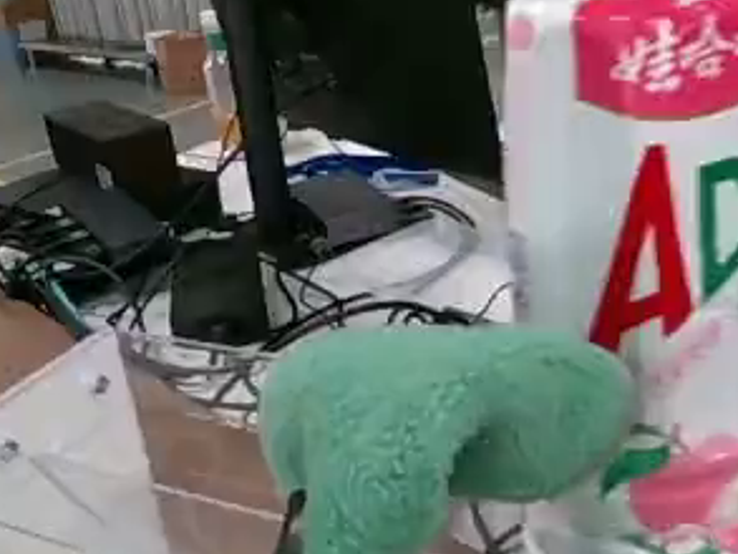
Identify whichever of the surface at (630, 225) and the cloth at (434, 424) lies farther from the camera.
a: the cloth at (434, 424)
b: the surface at (630, 225)
b
Checking: how far is the surface at (21, 404) from my camera right now?
a: 0.341 metres
b: 0.987 metres
c: 0.692 metres
d: 0.486 metres
a
Depth of the surface at (348, 373) from the viewer?
a: 0.615 metres
b: 0.381 metres
c: 0.147 metres
d: 0.236 metres
c
Measure the cloth at (434, 424) to the surface at (618, 162), straight line.
a: 0.070 metres
b: 0.151 metres
c: 0.327 metres
a
Given 2.1 metres, is the surface at (147, 175) nearer the camera than that?
a: Yes
b: No
a
Depth to the surface at (250, 316), please.
a: 0.860 metres
b: 0.409 metres
a
What's the depth of the surface at (678, 313) in this frame?
a: 0.188 metres
b: 0.110 metres
a
